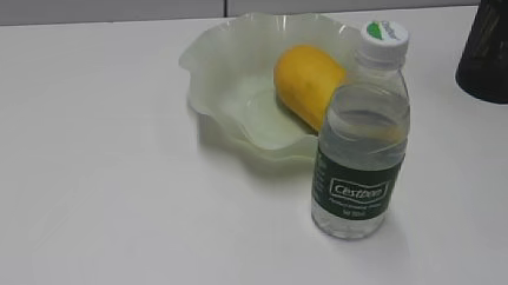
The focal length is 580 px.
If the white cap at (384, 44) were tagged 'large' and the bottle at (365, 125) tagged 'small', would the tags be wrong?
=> Yes
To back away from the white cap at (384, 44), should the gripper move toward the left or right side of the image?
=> Left
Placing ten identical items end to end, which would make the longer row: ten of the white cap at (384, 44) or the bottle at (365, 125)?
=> The bottle
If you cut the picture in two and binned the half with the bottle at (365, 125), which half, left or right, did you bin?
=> Right
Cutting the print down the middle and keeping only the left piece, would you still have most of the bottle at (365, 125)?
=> No
